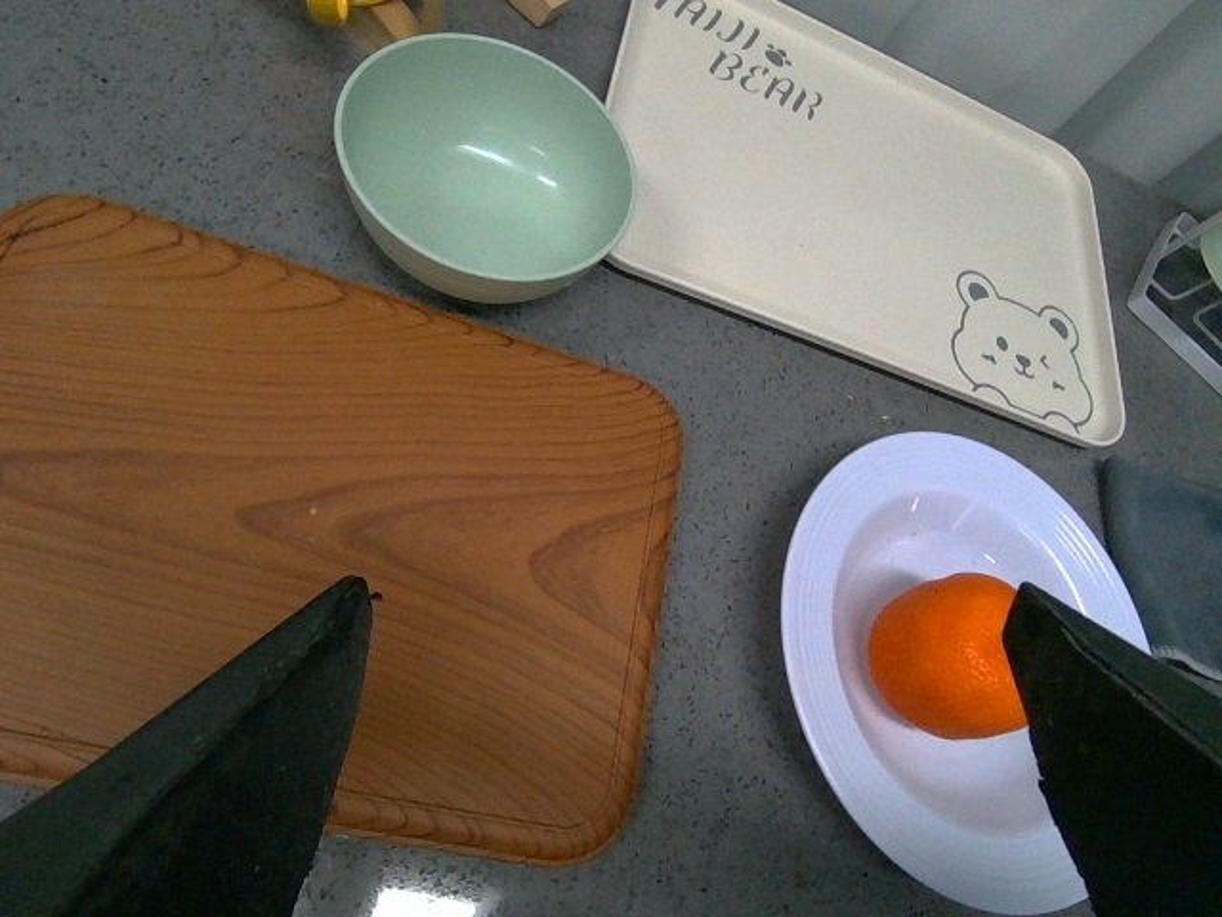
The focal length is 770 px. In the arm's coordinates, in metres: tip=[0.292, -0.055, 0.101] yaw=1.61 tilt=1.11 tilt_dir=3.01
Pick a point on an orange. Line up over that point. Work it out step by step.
Orange: at (940, 667)
Spot straight below the gripper: (435, 813)
Gap right in the picture ≈ 0.194 m
Gap up in the picture ≈ 0.061 m
Picture right, in the arm's axes = (cos(yaw), sin(yaw)) = (cos(1.61), sin(1.61)) = (-0.039, 0.999)
Picture up, in the arm's axes = (-sin(yaw), cos(yaw)) = (-0.999, -0.039)
Move = gap right · picture right + gap up · picture up = 0.194 · (-0.039, 0.999) + 0.061 · (-0.999, -0.039) = (-0.069, 0.191) m
Goal = tip + move = (0.292, -0.055) + (-0.069, 0.191) = (0.223, 0.136) m
Distance to move = √((-0.069)² + 0.191²) = 0.203 m
Lined up already (within 0.02 m)? 0.203 ≥ 0.02, so no
